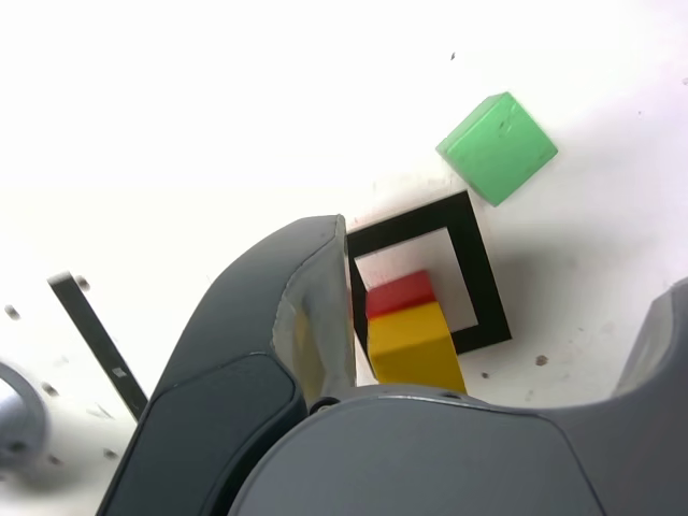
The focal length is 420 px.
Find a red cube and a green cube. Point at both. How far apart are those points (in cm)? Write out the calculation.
Red cube: at (400, 292), depth ≈ 25.5 cm
Green cube: at (497, 147), depth ≈ 20.5 cm
Difference across the image ≈ 8.5 cm
Depth difference = 25.5 - 20.5 = 5.0 cm
Distance = sqrt(difference across the image^2 + depth difference^2) = sqrt(8.5^2 + 5.0^2) = 9.9 cm
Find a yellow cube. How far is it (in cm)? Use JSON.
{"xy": [415, 344], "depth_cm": 20.7}
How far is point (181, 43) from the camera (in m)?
0.240
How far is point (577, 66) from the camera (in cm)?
22.7
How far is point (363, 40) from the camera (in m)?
0.232
